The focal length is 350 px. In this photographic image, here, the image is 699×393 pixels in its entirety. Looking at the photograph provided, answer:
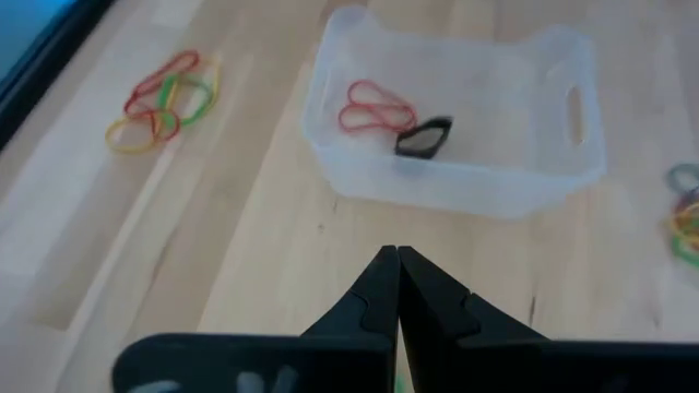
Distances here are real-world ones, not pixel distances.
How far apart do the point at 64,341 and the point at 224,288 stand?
4.56 inches

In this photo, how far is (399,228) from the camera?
0.285 meters

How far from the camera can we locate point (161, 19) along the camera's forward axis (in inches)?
15.40

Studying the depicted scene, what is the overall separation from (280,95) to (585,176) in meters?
0.263

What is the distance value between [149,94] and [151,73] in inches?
1.08

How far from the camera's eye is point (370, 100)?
335 mm

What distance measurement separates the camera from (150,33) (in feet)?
1.253

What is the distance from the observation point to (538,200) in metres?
0.246

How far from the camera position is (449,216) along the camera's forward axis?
0.288m

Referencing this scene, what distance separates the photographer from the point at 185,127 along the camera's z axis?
32.9 centimetres

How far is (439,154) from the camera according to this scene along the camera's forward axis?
31.0 cm

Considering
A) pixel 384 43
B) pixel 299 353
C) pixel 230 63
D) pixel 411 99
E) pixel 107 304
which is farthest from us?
pixel 230 63

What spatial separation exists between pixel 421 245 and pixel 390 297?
0.213 metres

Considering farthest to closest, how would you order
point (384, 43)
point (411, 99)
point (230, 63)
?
point (230, 63) → point (411, 99) → point (384, 43)

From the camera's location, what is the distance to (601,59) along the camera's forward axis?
14.16 inches

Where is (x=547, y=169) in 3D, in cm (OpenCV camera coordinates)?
(16.5, -2.6, 29.7)

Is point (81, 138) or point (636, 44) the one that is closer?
point (81, 138)

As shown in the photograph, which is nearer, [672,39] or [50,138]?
[50,138]

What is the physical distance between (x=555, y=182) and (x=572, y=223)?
0.090 meters

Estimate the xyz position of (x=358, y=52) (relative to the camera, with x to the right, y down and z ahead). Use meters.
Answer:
(0.006, -0.137, 0.327)

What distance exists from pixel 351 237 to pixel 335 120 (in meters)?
0.114

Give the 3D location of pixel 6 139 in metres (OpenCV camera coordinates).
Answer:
(-0.320, -0.057, 0.324)

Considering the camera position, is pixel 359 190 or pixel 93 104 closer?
pixel 359 190
